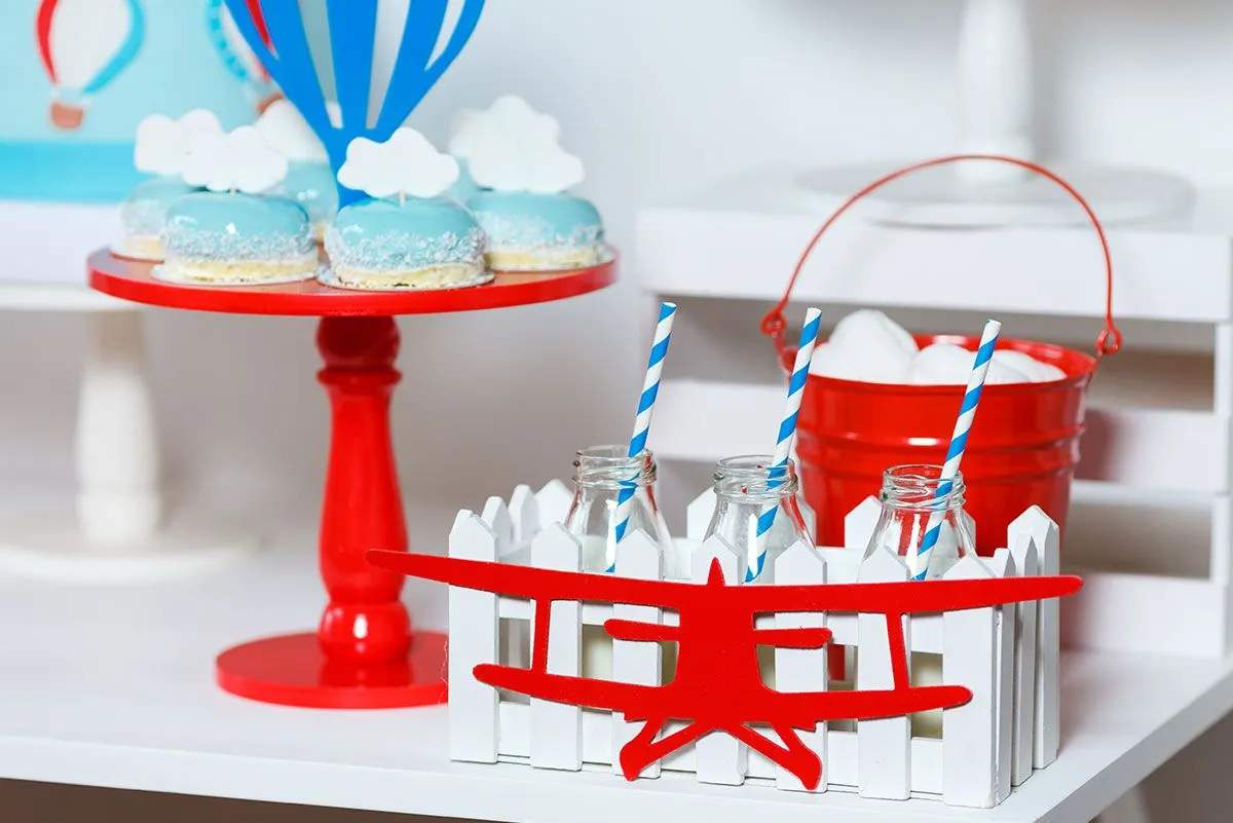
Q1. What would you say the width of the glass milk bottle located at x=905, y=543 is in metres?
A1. 0.05 meters

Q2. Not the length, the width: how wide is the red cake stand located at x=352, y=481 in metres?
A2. 0.29 meters

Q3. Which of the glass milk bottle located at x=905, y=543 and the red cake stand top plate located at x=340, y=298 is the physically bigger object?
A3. the red cake stand top plate

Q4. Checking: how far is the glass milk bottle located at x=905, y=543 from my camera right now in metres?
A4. 1.47 meters

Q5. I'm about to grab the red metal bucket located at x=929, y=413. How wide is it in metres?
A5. 0.15 meters

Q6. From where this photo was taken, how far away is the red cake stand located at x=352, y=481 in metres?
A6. 1.65 meters

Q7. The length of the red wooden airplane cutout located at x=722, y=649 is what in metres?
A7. 0.34 meters

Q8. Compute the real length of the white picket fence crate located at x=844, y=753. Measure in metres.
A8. 0.30 meters

